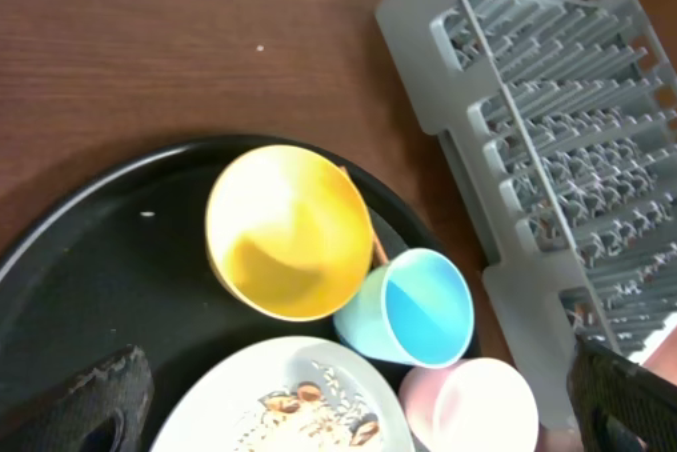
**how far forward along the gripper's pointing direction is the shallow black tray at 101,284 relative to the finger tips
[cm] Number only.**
14.4

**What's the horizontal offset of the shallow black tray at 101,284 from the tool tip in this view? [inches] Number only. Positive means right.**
-6.2

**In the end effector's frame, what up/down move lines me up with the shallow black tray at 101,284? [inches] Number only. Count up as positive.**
-3.2

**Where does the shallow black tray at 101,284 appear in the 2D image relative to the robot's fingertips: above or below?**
above

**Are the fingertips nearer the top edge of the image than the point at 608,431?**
yes

